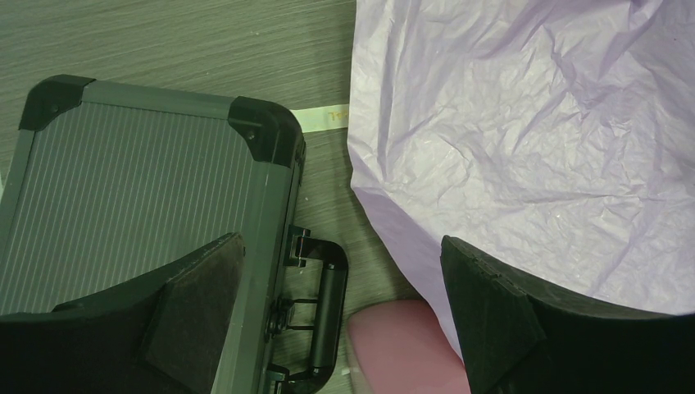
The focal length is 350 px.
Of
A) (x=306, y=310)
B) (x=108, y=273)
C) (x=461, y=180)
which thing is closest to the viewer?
(x=108, y=273)

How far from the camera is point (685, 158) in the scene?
377 millimetres

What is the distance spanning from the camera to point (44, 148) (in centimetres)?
25.7

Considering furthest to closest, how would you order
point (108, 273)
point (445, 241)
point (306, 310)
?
1. point (306, 310)
2. point (108, 273)
3. point (445, 241)

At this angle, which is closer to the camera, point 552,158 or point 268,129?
point 268,129

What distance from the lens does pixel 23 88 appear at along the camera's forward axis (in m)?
0.364

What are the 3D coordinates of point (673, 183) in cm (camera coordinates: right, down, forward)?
(34.7, -1.4, 37.3)

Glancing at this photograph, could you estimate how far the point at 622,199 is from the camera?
0.369m

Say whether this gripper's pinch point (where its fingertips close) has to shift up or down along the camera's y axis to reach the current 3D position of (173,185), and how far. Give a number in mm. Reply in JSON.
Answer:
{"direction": "up", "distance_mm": 26}

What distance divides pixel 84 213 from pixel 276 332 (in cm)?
16.7

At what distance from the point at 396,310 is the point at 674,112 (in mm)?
374

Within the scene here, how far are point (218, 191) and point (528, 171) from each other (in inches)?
11.95

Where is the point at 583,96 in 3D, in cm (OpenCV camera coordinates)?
(25.3, -10.7, 37.4)

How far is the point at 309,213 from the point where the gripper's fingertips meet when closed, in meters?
0.211

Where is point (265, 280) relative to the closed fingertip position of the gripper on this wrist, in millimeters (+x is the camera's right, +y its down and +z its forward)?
(-56, 41, 104)

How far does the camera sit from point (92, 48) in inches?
14.64

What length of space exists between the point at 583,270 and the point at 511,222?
0.090m

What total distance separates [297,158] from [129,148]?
125 mm

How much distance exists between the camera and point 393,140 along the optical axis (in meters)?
0.339

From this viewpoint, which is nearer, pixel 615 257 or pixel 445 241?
pixel 445 241

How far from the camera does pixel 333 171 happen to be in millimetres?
364

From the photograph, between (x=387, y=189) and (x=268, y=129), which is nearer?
(x=268, y=129)

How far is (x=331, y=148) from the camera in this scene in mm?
367

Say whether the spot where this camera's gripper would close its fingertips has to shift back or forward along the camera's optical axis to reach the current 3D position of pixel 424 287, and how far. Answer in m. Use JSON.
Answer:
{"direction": "forward", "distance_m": 0.114}

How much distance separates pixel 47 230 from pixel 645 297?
538mm

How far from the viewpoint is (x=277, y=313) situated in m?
0.289

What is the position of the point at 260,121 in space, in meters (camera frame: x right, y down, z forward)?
(-0.064, -0.056, 0.261)
